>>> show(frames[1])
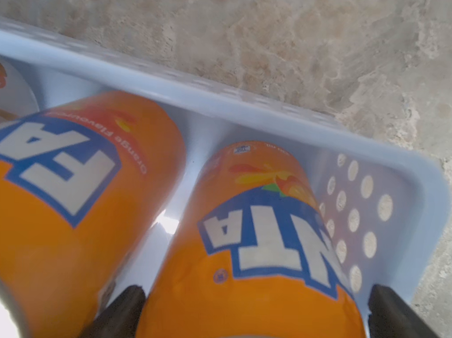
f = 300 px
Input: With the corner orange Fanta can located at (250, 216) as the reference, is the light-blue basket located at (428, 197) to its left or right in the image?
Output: Right.
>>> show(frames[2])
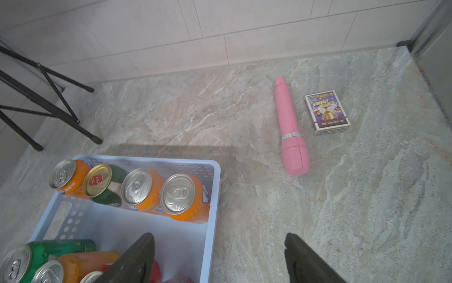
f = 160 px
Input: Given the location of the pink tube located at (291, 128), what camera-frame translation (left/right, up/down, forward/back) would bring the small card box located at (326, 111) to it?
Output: Left by 84 millimetres, down by 34 millimetres, back by 19 millimetres.
